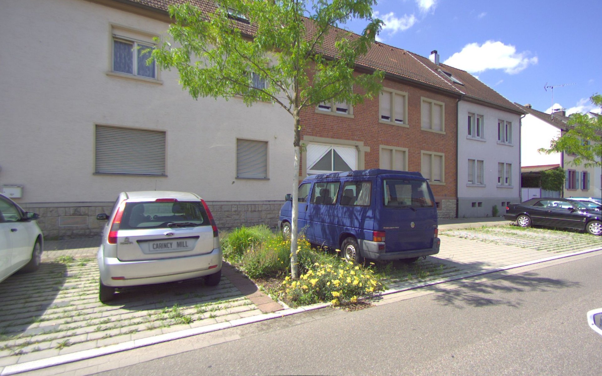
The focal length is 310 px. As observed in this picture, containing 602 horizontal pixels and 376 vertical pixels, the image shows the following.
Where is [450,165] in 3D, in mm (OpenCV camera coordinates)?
(8939, -1440, 18719)

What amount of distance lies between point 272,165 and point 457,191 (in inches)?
501

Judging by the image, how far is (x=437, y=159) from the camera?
1832 centimetres

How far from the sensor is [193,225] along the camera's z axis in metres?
4.40

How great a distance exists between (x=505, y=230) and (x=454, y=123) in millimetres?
8571

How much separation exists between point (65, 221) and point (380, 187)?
29.9 feet

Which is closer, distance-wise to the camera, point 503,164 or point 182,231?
point 182,231

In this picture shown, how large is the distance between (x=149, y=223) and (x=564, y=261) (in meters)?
8.83

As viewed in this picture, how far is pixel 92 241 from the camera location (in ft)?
27.6

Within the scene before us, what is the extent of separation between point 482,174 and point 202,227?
21014 mm

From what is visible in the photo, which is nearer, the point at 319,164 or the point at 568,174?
the point at 319,164

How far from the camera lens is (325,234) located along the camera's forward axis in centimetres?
693

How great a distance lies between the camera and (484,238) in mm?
10458

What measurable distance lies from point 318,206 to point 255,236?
1.59 m

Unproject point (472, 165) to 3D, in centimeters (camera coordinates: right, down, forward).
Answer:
(1095, -152, 2000)

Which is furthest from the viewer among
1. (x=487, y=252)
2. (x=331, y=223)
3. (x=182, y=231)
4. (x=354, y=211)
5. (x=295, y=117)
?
(x=487, y=252)

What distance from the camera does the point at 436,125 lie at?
60.1ft

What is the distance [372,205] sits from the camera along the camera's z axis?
18.9 feet

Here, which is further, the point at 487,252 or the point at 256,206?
the point at 256,206

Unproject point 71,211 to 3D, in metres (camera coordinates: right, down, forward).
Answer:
(-6.84, 0.61, 9.13)

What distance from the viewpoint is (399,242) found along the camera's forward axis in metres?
5.91

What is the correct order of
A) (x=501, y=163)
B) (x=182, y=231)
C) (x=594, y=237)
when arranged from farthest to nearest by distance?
(x=501, y=163)
(x=594, y=237)
(x=182, y=231)

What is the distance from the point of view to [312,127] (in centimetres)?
1366
